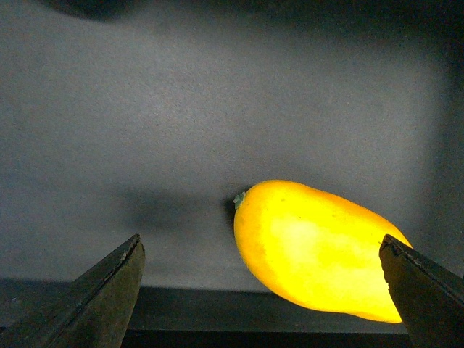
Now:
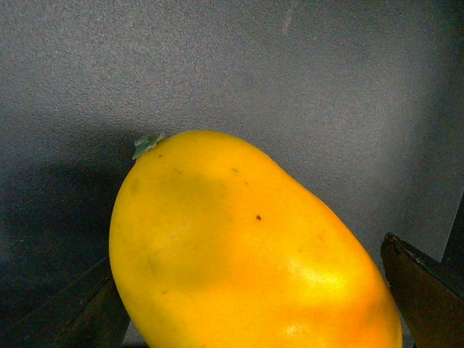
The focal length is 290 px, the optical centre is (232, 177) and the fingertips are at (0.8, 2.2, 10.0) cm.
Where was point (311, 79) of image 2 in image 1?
[349, 126]
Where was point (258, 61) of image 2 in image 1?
[316, 121]
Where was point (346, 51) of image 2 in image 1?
[369, 107]
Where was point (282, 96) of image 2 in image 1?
[332, 138]
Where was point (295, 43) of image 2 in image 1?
[337, 108]
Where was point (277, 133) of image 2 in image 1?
[332, 160]
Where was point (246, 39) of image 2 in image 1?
[308, 111]
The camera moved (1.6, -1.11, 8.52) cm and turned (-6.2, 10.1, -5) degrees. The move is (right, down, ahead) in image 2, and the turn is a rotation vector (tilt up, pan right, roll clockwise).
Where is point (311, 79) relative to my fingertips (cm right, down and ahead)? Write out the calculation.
In image 1: (349, 126)
Lens distortion: small
Without the rotation = (349, 126) rotated by (6.2, -10.1, 5) degrees = (300, 105)
Shift in y = 105 - 79 = 26 px
Pixels from centre = 105 - 177 = -72 px
Depth = (focal length * move down - pixels from centre * move ahead) / shift = (290 * (-1.11) - (-72) * 8.52) / 26 = (-321.9 - (-613.44)) / 26 = 291.54 / 26 = 11.2 cm
Right of the camera = (x - centre x) * depth / focal length = (311 - 232) * 11.2 / 290 = 3.1 cm
Down from the camera = (y - centre y) * depth / focal length = (79 - 177) * 11.2 / 290 = -3.8 cm
Offset = (right, down, depth) - fingertips = (3.1, -3.8, 11.2) - (0.8, 2.2, 10.0) = (2.3, -6.0, 1.2) cm
Between the fingers? no
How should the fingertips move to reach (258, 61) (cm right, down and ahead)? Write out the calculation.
In image 1: (316, 121)
Lens distortion: small
Without the rotation = (316, 121) rotated by (6.2, -10.1, 5) degrees = (270, 96)
Shift in y = 96 - 61 = 35 px
Pixels from centre = 96 - 177 = -81 px
Depth = (focal length * move down - pixels from centre * move ahead) / shift = (290 * (-1.11) - (-81) * 8.52) / 35 = (-321.9 - (-690.12)) / 35 = 368.22 / 35 = 10.5 cm
Right of the camera = (x - centre x) * depth / focal length = (258 - 232) * 10.5 / 290 = 0.9 cm
Down from the camera = (y - centre y) * depth / focal length = (61 - 177) * 10.5 / 290 = -4.2 cm
Offset = (right, down, depth) - fingertips = (0.9, -4.2, 10.5) - (0.8, 2.2, 10.0) = (0.1, -6.4, 0.5) cm
Between the fingers? no
